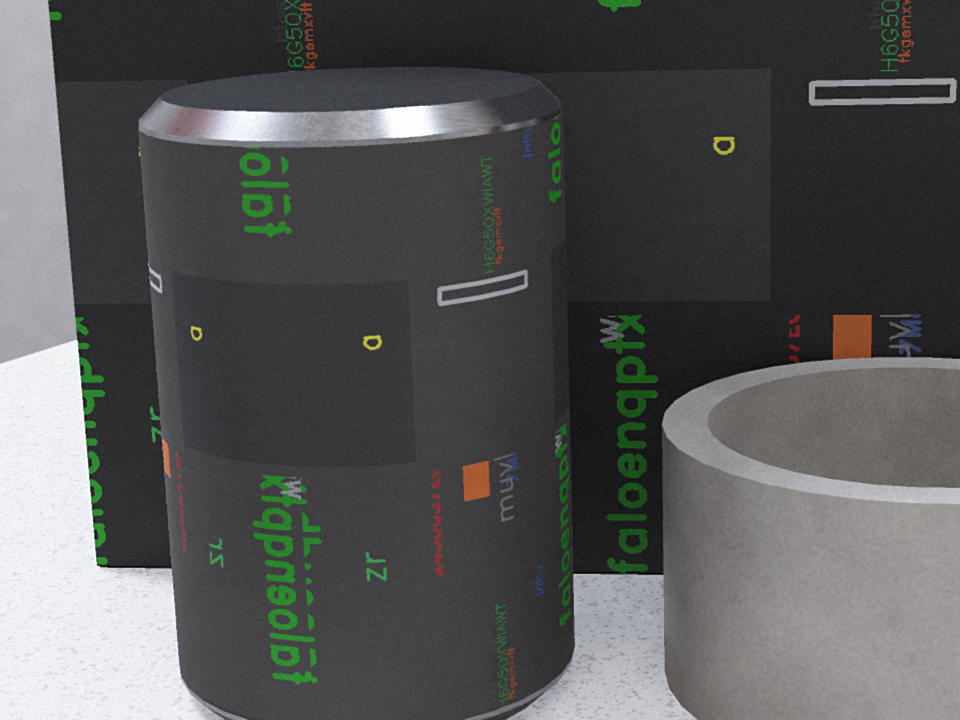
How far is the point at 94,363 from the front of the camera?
1.378 feet

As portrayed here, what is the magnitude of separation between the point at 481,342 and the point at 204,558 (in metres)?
0.06

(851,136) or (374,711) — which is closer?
(374,711)

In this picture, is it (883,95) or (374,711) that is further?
(883,95)

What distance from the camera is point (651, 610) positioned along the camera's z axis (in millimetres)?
398

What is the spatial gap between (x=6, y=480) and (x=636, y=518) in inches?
6.82

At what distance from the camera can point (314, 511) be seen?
32.6 cm

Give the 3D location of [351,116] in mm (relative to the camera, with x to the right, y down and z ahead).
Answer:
(-20, -39, 313)

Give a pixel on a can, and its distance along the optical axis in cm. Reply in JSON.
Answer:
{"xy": [363, 390], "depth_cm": 32.1}

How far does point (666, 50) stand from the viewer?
15.30 inches

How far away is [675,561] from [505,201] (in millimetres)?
73

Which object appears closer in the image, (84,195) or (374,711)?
(374,711)

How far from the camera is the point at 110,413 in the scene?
42.3 centimetres

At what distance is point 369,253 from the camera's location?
31.5 centimetres

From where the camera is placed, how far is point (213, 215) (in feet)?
1.05

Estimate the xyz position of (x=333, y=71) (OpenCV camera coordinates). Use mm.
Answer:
(-28, -54, 372)

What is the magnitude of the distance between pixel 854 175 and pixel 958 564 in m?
0.10

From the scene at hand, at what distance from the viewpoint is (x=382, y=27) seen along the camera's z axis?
394mm
